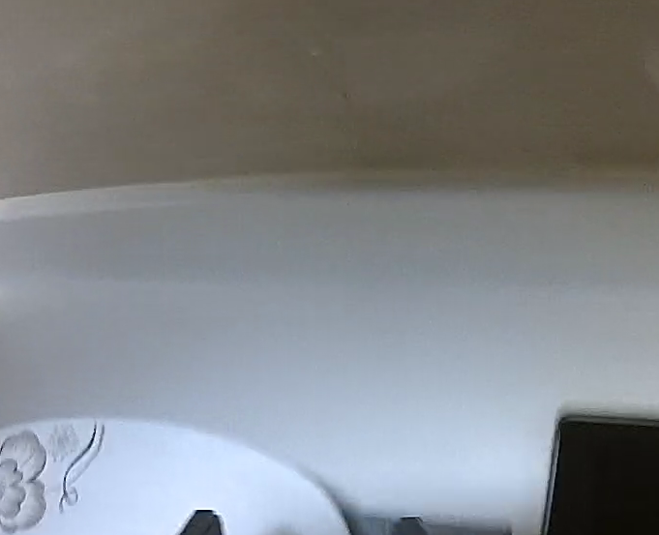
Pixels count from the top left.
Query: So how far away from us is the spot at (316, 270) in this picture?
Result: around 35.3 cm
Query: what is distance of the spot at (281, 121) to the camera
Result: around 33.6 cm
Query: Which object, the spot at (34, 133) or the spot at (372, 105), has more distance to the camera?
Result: the spot at (34, 133)
